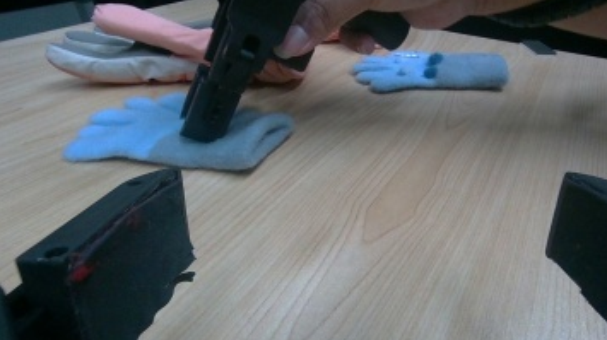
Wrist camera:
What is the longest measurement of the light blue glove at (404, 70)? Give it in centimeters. It's about 13.4 cm long.
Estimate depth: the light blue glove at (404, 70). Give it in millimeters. It's 337 mm away.
